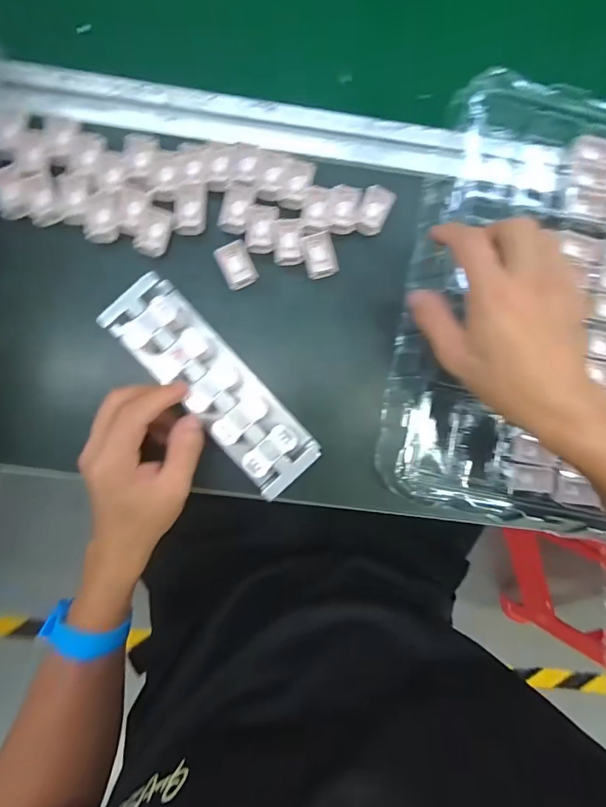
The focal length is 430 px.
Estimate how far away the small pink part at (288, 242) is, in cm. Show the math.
Edge pixels: (287, 219), (289, 266)
Physical size ≈ 4.0 cm
Size in the image = √((289 − 287)² + (266 − 219)²) = 47 px
Depth = focal length × physical size / size in the image = 430 × 4.0 / 47 = 36.6 cm
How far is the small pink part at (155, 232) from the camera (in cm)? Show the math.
Edge pixels: (161, 208), (145, 255)
Physical size ≈ 4.1 cm
Size in the image = √((161 − 145)² + (255 − 208)²) = 50 px
Depth = focal length × physical size / size in the image = 430 × 4.1 / 50 = 35.3 cm
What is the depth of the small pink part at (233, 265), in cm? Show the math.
Edge pixels: (227, 244), (246, 287)
Physical size ≈ 3.9 cm
Size in the image = √((246 − 227)² + (287 − 244)²) = 47 px
Depth = focal length × physical size / size in the image = 430 × 3.9 / 47 = 35.7 cm
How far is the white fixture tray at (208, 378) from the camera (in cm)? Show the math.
Edge pixels: (123, 292), (299, 476)
Physical size ≈ 20.1 cm
Size in the image = √((299 − 123)² + (476 − 292)²) = 255 px
Depth = focal length × physical size / size in the image = 430 × 20.1 / 255 = 33.9 cm
